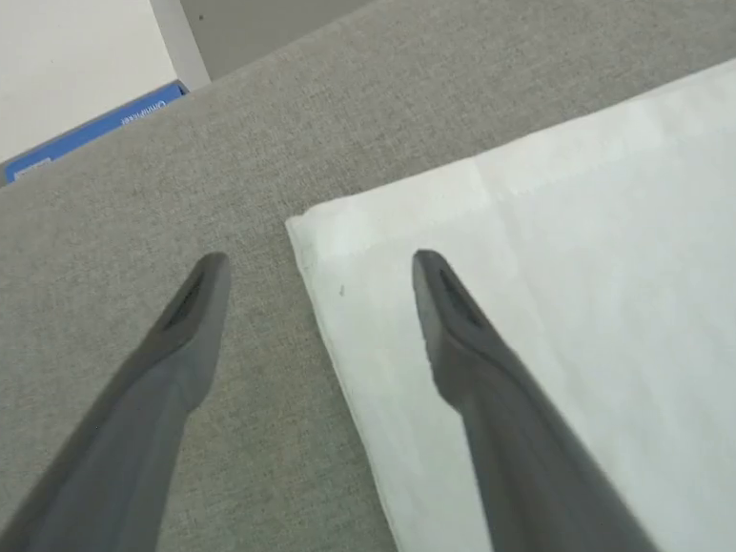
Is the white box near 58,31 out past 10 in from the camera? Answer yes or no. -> yes
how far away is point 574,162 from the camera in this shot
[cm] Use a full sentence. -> In this image, the depth of point 574,162 is roughly 15.1 cm.
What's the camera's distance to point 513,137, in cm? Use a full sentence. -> The camera is separated from point 513,137 by 15.6 cm.
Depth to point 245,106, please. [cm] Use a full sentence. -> The estimated depth of point 245,106 from the camera is 16.9 cm.
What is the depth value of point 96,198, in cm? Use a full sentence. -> Point 96,198 lies at roughly 16.7 cm from the camera.
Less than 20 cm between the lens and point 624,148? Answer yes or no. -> yes
